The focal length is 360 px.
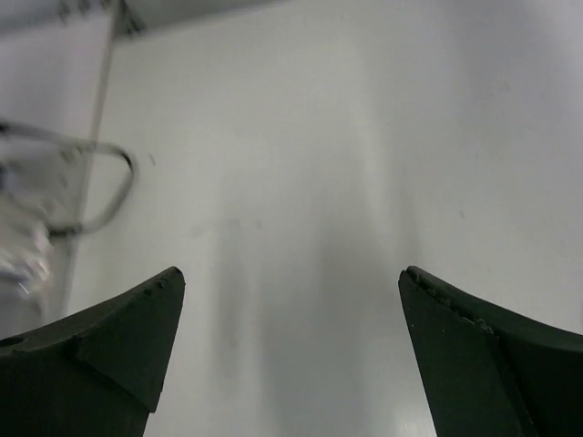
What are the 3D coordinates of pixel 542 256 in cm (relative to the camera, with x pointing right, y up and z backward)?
(16.5, -2.4, -23.7)

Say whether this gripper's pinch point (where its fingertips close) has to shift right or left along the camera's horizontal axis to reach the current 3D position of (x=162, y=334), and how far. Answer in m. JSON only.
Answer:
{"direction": "left", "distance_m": 0.044}

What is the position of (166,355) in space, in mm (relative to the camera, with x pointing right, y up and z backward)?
(-46, -48, -127)

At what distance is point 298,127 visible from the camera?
1.039 feet

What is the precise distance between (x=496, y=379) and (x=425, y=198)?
0.668ft

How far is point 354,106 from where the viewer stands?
12.38 inches

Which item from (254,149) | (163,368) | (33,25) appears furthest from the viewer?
(33,25)

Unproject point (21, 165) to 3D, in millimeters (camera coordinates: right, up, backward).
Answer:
(-260, 53, -335)

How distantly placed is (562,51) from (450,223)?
186 millimetres

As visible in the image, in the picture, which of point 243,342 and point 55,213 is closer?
point 243,342

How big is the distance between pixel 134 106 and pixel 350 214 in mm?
255

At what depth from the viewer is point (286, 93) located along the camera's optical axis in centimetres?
33.5

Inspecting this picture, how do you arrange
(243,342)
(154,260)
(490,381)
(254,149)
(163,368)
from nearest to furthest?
(490,381)
(163,368)
(243,342)
(154,260)
(254,149)

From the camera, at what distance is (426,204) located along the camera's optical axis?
26.6 centimetres

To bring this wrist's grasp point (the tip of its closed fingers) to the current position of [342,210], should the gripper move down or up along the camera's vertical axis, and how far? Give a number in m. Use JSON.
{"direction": "up", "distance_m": 0.031}

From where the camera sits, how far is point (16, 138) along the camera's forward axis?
0.356m

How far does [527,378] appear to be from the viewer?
0.068 metres

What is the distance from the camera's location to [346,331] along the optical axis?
0.241m

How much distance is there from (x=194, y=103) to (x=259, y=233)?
0.528 ft

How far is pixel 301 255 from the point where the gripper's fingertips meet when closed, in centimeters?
12.1

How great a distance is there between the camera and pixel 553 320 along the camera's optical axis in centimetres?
22.1

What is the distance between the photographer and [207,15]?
19.54 inches

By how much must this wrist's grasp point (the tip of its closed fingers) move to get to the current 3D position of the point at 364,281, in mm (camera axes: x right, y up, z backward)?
(51, -20, -104)

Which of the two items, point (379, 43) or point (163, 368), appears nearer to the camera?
point (163, 368)

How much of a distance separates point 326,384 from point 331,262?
0.082 metres

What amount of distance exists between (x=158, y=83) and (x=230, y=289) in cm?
24.2

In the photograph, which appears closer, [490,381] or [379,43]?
[490,381]
